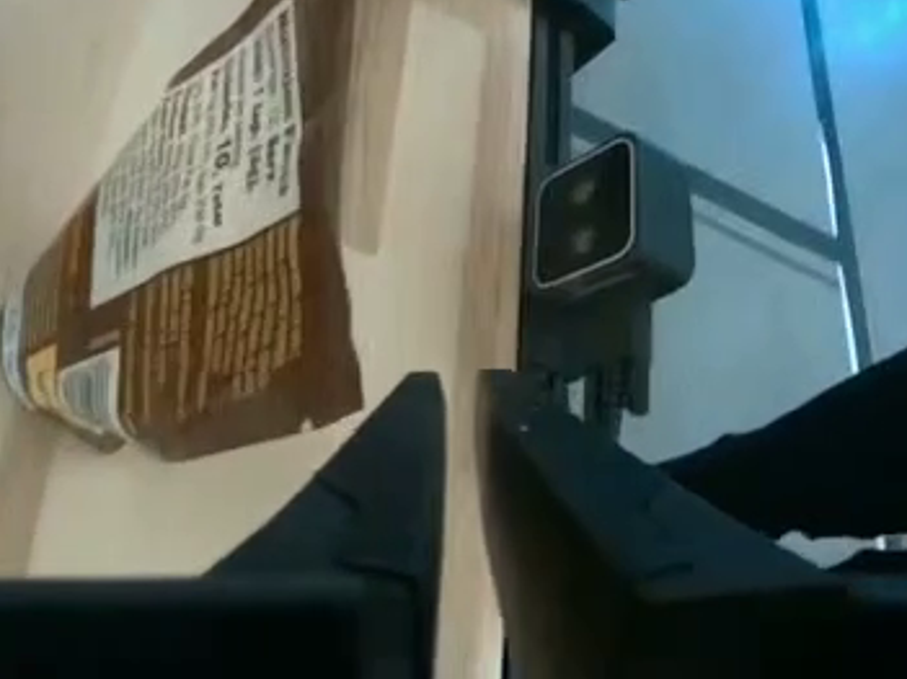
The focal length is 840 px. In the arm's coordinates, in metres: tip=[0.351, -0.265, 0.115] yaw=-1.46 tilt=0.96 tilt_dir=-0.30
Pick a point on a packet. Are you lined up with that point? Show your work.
Packet: pixel (195, 233)
Where the gripper would land if lowered straight down: (189, 549)
Gap right in the picture ≈ -0.030 m
Gap up in the picture ≈ 0.039 m
Picture right, in the arm's axes = (cos(yaw), sin(yaw)) = (cos(-1.46), sin(-1.46)) = (0.111, -0.994)
Picture up, in the arm's axes = (-sin(yaw), cos(yaw)) = (0.994, 0.111)
Move = gap right · picture right + gap up · picture up = -0.030 · (0.111, -0.994) + 0.039 · (0.994, 0.111) = (0.035, 0.034) m
New position = tip + move = (0.351, -0.265) + (0.035, 0.034) = (0.386, -0.231) m
Length of the move = √(0.035² + 0.034²) = 0.049 m
Lined up (within 0.02 m)? 0.049 ≥ 0.02, so no
